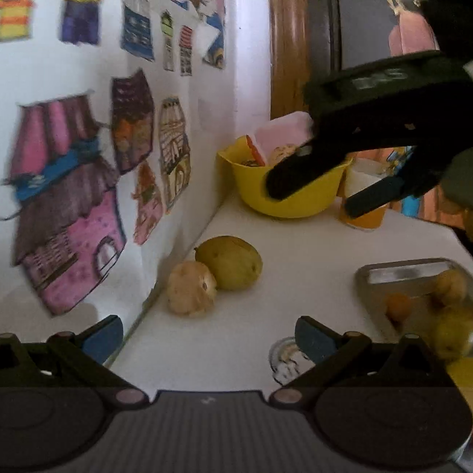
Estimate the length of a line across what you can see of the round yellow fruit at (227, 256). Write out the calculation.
Actual size ≈ 5.9 cm
Edge pixels: (212, 238), (250, 285)
Size in the image = √((250 − 212)² + (285 − 238)²) = 60 px
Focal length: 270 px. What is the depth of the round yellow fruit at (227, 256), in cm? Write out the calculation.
Distance = focal length × actual size ÷ size in the image = 270 × 5.9 ÷ 60 = 26.6 cm
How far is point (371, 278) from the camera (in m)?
0.27
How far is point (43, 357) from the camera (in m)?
0.08
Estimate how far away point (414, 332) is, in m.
0.20
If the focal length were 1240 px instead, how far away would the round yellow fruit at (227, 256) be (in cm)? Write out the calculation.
Distance = focal length × actual size ÷ size in the image = 1240 × 5.9 ÷ 60 = 121.9 cm
